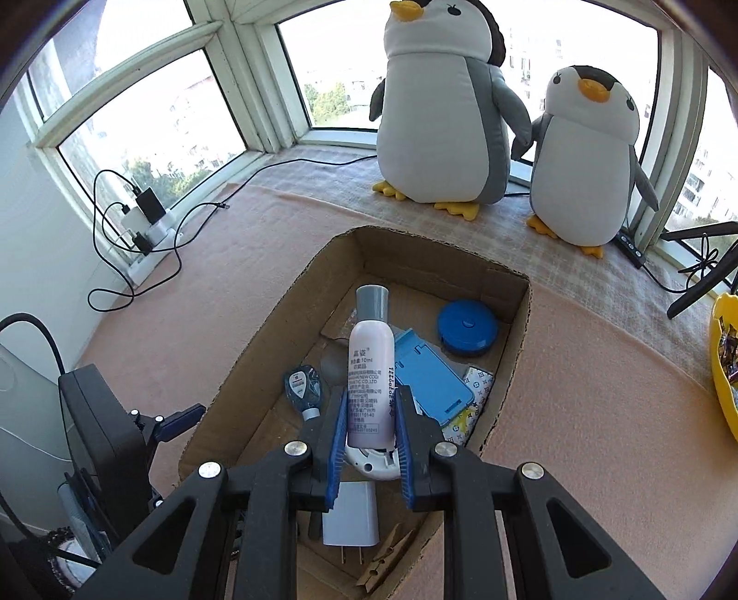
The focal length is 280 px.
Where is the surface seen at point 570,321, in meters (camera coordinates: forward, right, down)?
(0.220, 0.189, 0.002)

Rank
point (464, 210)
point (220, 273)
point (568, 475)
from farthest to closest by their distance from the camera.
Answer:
point (220, 273)
point (464, 210)
point (568, 475)

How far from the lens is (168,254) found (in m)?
0.413

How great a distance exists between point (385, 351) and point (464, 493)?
66mm

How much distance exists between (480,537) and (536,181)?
1.074 feet

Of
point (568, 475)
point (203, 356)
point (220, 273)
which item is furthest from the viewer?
point (220, 273)

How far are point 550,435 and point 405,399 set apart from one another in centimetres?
15.8

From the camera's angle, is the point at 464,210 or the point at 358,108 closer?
the point at 464,210

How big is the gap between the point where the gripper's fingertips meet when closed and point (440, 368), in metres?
0.091

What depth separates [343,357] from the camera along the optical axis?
0.782ft

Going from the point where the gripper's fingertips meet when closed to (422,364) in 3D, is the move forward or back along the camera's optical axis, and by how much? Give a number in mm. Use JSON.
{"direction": "forward", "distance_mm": 82}

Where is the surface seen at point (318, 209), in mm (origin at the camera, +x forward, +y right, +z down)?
(374, -72, -154)

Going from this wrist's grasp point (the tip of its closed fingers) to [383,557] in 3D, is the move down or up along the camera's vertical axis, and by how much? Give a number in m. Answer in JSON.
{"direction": "down", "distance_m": 0.121}

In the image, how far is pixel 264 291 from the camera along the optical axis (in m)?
0.310

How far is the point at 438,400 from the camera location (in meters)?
0.191

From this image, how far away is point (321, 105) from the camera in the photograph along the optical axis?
0.472 meters

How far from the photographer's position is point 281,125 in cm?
49.6

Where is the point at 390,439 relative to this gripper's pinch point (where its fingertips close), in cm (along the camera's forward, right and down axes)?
(-2.6, 0.7, 1.0)

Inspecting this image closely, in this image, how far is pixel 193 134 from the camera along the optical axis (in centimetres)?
41.8

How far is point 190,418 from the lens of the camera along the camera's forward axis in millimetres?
208

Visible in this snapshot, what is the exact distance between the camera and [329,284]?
0.822ft

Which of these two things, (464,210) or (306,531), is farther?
(464,210)

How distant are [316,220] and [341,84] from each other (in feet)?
1.049

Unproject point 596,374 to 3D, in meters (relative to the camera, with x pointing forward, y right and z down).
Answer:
(0.189, 0.200, 0.048)

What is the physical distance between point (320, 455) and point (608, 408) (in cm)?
24.0

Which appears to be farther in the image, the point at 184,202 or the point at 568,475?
the point at 184,202

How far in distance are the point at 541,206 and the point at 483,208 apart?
0.264 feet
